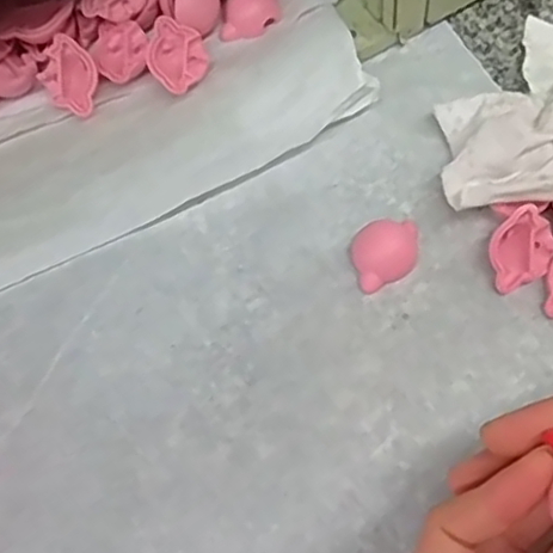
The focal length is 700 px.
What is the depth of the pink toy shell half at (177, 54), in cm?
33.8
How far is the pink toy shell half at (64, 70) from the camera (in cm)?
33.6
